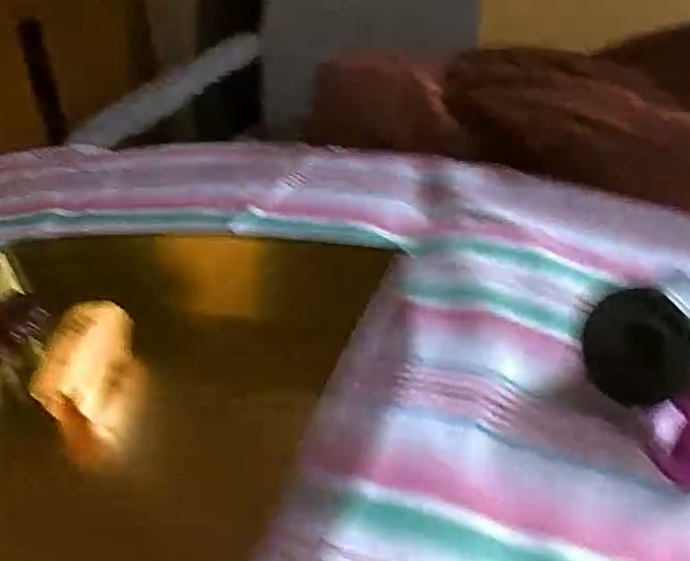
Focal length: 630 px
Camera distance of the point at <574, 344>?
11.3 in.
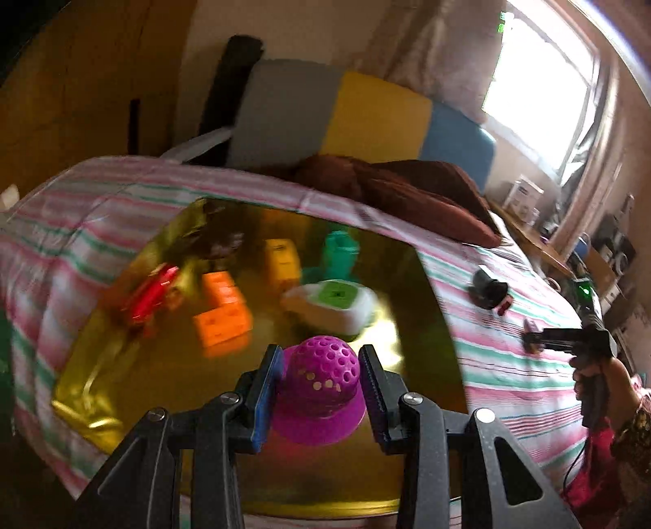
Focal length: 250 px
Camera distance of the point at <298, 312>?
8.5 in.
